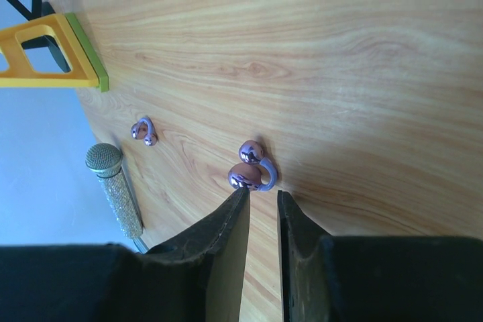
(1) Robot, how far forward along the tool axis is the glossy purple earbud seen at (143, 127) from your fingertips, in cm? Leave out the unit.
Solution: 12.4
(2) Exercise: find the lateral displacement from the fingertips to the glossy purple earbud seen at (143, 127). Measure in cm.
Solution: 12.4 to the left
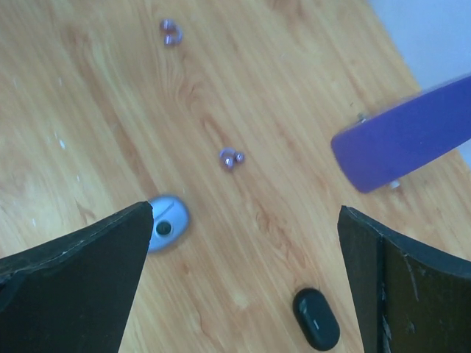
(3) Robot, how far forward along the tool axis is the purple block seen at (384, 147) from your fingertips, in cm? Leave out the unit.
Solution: 16.7
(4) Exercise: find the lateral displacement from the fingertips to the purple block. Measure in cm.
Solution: 14.8 to the right
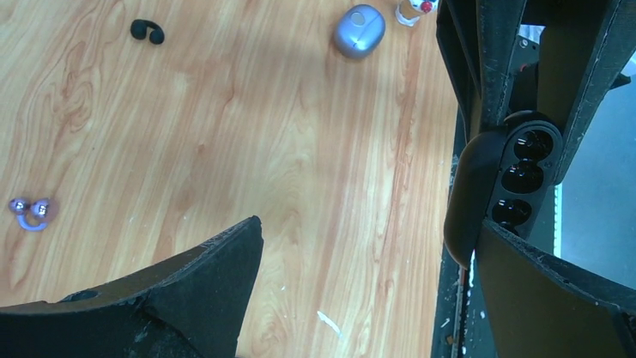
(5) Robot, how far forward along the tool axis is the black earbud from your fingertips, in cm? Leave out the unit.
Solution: 24.0
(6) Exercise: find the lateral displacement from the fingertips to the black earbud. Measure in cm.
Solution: 20.8 to the left
